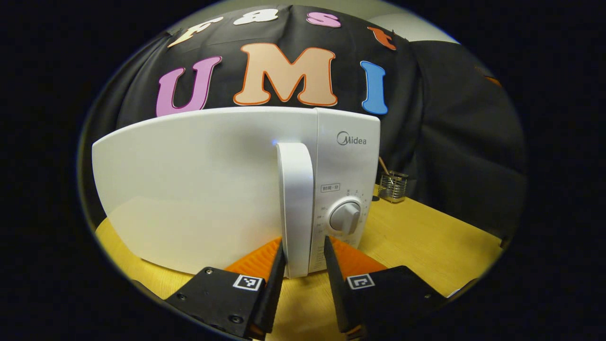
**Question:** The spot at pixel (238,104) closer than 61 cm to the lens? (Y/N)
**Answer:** Y

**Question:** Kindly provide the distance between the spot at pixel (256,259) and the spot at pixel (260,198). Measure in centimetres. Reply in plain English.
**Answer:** About 5.6 cm apart.

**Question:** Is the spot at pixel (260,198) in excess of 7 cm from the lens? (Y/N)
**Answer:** Y

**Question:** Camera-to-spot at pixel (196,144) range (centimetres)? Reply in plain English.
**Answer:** That's 9.1 cm.

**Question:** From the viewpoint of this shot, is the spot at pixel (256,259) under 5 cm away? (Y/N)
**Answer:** N

